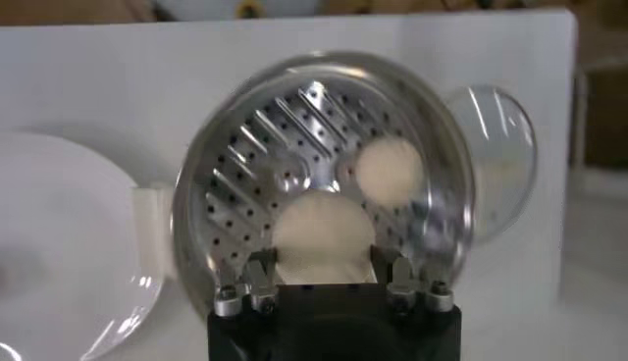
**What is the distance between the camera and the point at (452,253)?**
Close to 35.0 cm.

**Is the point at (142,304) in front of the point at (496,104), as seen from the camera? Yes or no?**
Yes

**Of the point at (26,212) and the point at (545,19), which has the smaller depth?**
It's the point at (26,212).

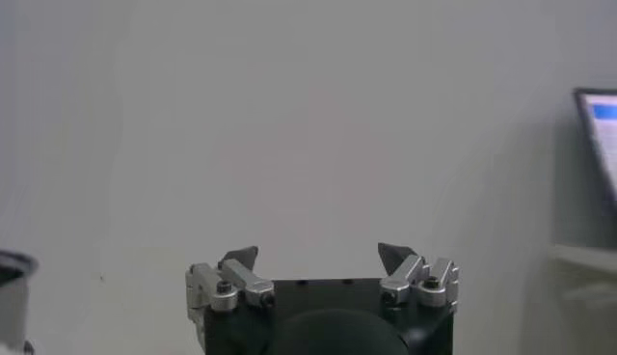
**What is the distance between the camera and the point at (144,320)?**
Close to 50.5 cm.

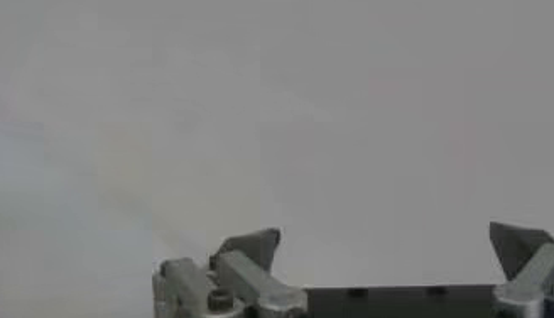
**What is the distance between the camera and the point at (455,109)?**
Close to 37.5 cm.

